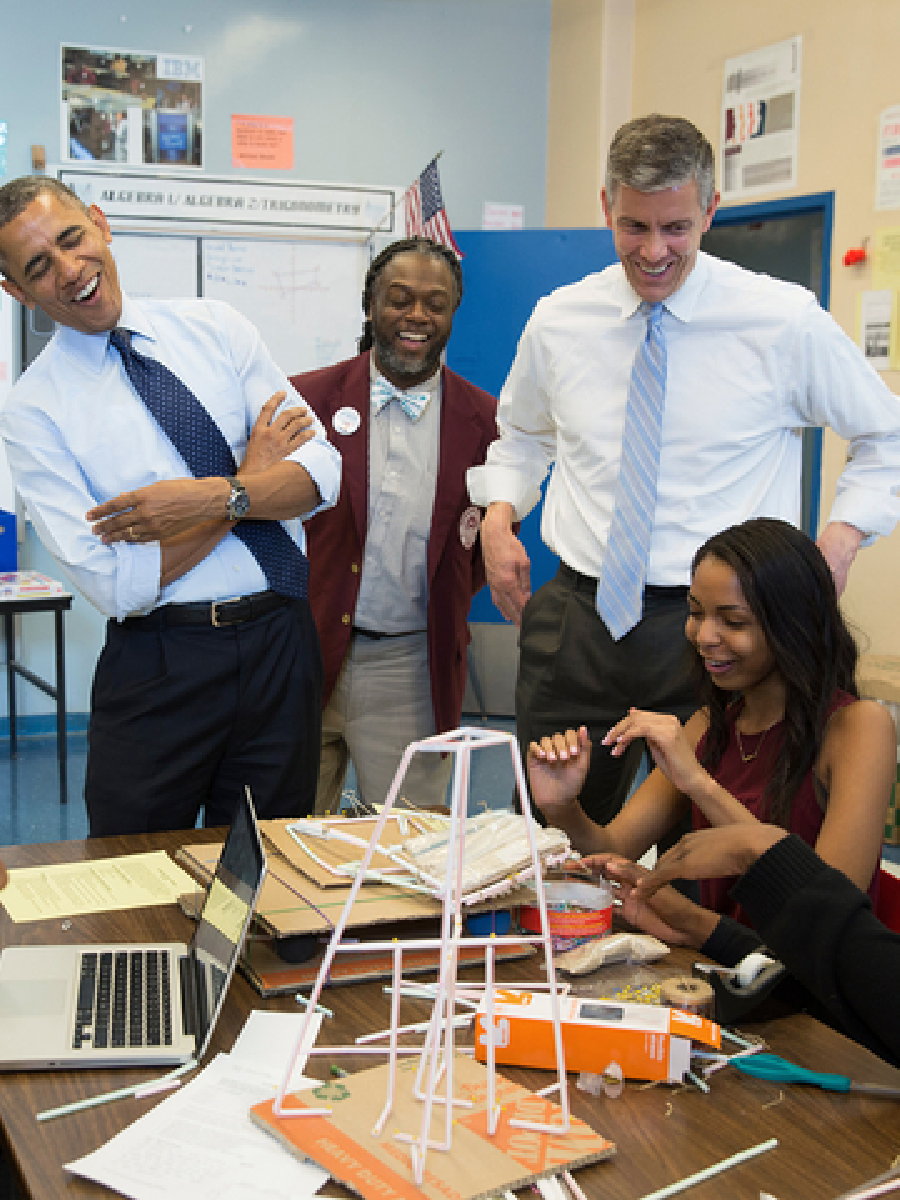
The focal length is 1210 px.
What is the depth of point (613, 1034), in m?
1.173
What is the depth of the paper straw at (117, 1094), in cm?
114.2
